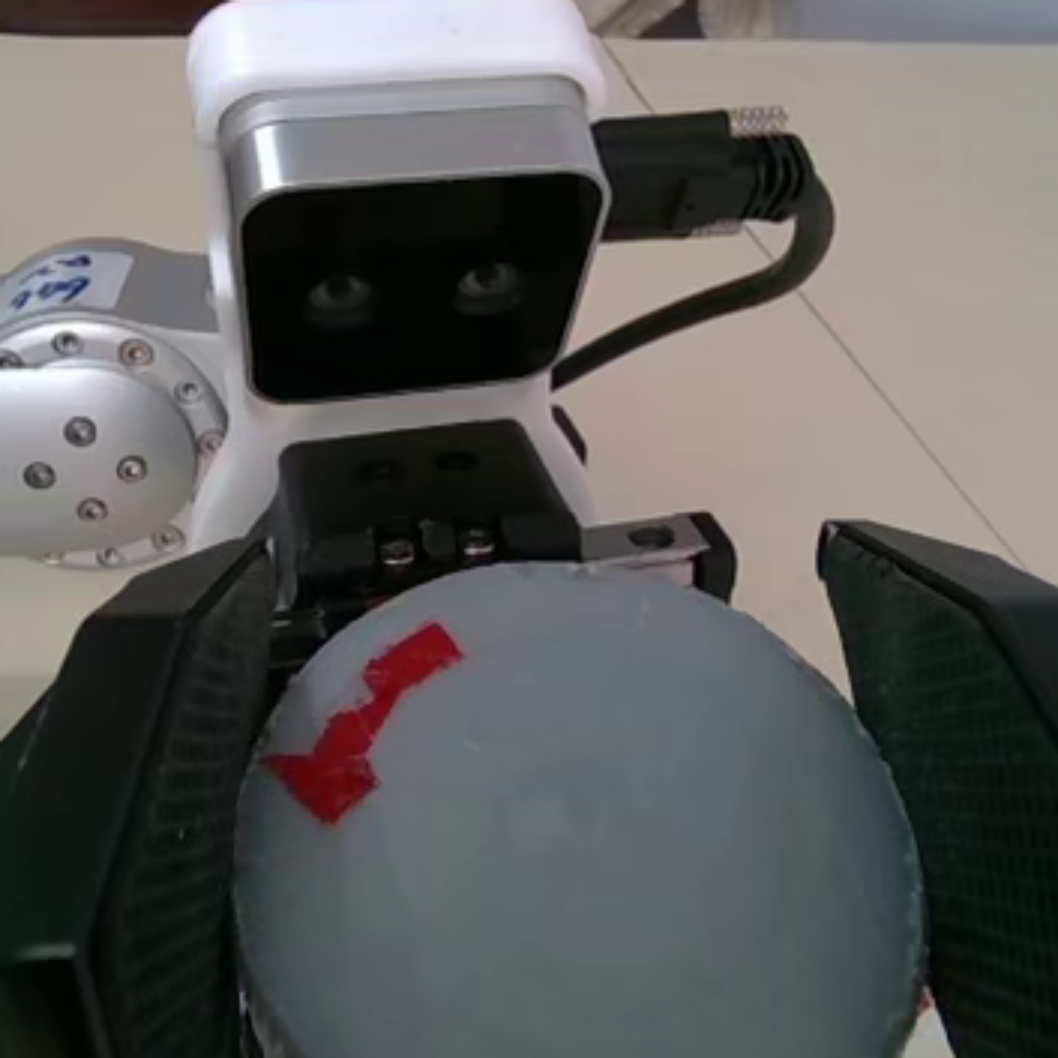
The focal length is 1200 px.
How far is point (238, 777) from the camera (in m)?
0.082
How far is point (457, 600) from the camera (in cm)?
9.1
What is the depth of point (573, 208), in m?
0.136
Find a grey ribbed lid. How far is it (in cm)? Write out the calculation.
Location: (603, 942)
Endpoints: (241, 875), (915, 875)
Size in the image = 915 - 241 = 674 px
Real size ~ 4.4 cm
Depth = focal length * real size / size in the image = 1200 * 4.4 / 674 = 7.8 cm
